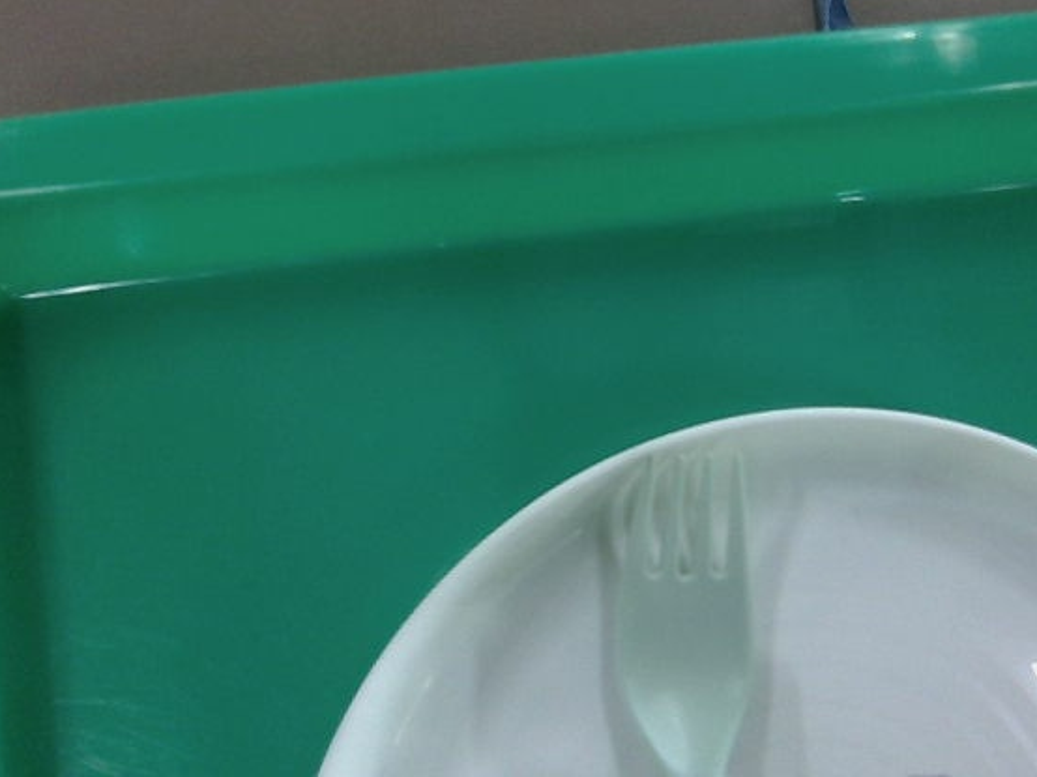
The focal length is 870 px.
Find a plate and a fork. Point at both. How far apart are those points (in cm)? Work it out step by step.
Plate: at (931, 590), depth ≈ 16.5 cm
Fork: at (684, 628), depth ≈ 16.0 cm
Gap across the image ≈ 4.8 cm
Depth gap = 16.5 - 16.0 = 0.5 cm
Total distance = √(gap across the image² + depth gap²) = √(4.8² + 0.5²) = 4.8 cm
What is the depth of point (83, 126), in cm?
14.1
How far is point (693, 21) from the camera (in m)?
0.182
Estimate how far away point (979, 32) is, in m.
0.148
